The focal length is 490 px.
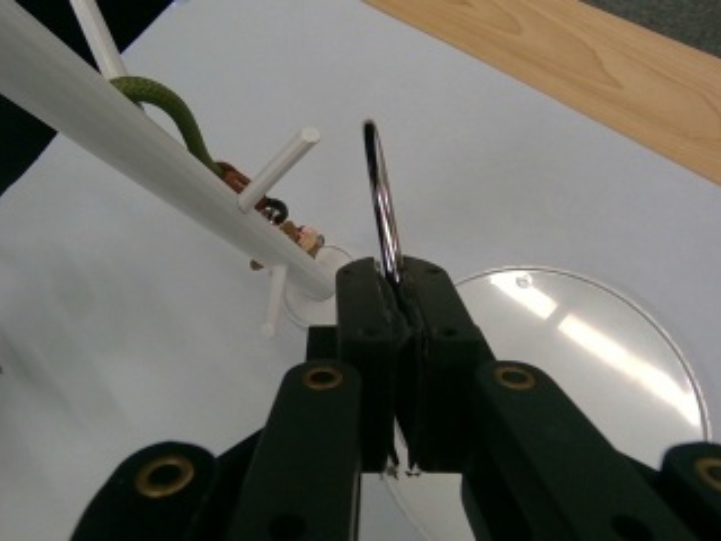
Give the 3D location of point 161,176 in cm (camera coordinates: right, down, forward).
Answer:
(-6.8, -3.2, 16.5)

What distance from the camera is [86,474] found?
34.7cm

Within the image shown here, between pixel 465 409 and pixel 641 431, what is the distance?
8.71 inches

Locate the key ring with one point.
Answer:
(381, 204)

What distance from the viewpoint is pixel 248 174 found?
37.9 cm

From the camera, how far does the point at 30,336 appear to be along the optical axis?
1.307 feet

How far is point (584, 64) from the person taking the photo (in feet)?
1.150

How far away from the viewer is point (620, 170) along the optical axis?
302 millimetres

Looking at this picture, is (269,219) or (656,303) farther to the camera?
(656,303)

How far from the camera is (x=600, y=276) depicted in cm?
28.9

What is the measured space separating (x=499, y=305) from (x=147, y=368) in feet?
0.832

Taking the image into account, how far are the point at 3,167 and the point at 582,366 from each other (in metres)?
0.531

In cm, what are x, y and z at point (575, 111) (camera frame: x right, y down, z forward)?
(13.9, -10.3, 32.1)

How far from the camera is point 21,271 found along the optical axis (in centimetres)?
42.1

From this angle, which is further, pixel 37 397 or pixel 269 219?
pixel 37 397

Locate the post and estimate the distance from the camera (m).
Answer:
[95,102], 0.134 m

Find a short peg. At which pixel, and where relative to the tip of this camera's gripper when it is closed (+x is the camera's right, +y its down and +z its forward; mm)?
(278, 170), offset (-37, -44, 72)

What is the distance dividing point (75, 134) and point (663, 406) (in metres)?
0.285

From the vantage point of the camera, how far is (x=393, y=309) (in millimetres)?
101
